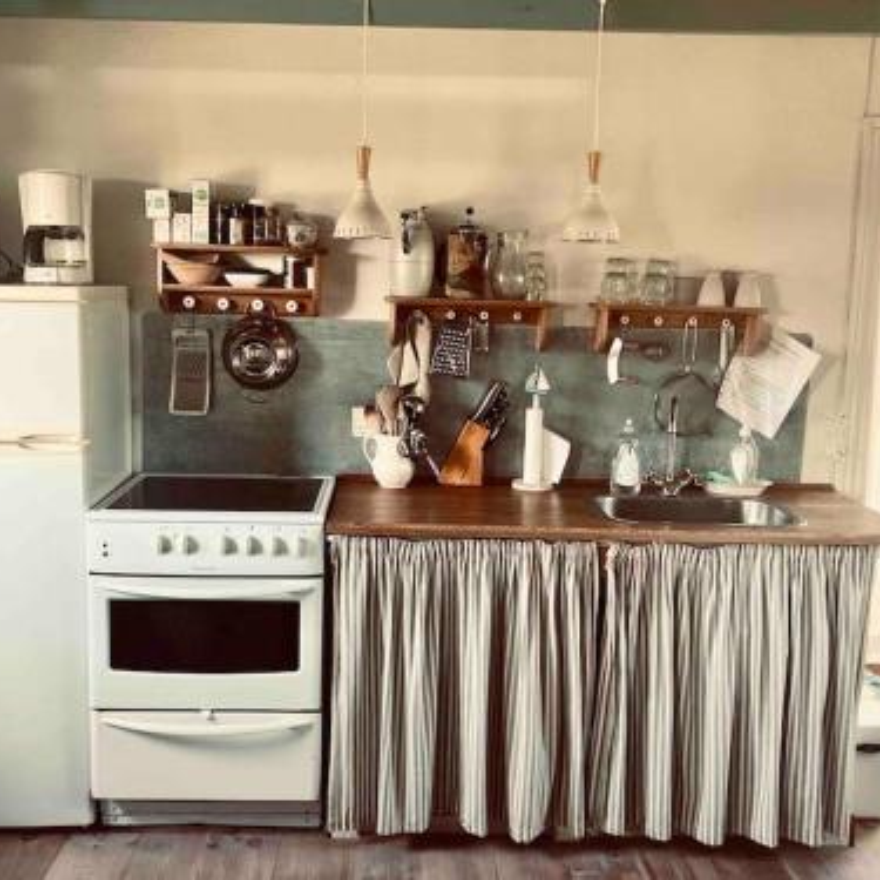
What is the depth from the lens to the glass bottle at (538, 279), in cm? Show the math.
Opposite edges: (536, 251), (537, 301)
Real size parallel to the image plane ≈ 15.4 cm
Size in pixels = √((537 - 536)² + (301 - 251)²) = 50 px
Focal length ≈ 1050 px
Distance from the camera = focal length · real size / size in pixels = 1050 · 15.4 / 50 = 323.4 cm
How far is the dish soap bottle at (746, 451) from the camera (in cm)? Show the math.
Opposite edges: (744, 425), (744, 484)
Real size parallel to the image plane ≈ 18.5 cm
Size in pixels = 484 - 425 = 59 px
Distance from the camera = focal length · real size / size in pixels = 1050 · 18.5 / 59 = 329.2 cm
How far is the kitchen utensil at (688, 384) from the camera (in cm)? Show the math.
Opposite edges: (689, 317), (689, 437)
Real size parallel to the image plane ≈ 37.9 cm
Size in pixels = 437 - 317 = 120 px
Distance from the camera = focal length · real size / size in pixels = 1050 · 37.9 / 120 = 331.6 cm
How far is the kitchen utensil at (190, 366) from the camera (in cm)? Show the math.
Opposite edges: (192, 326), (188, 416)
Real size parallel to the image plane ≈ 28.2 cm
Size in pixels = √((192 - 188)² + (416 - 326)²) = 90 px
Distance from the camera = focal length · real size / size in pixels = 1050 · 28.2 / 90 = 329.0 cm
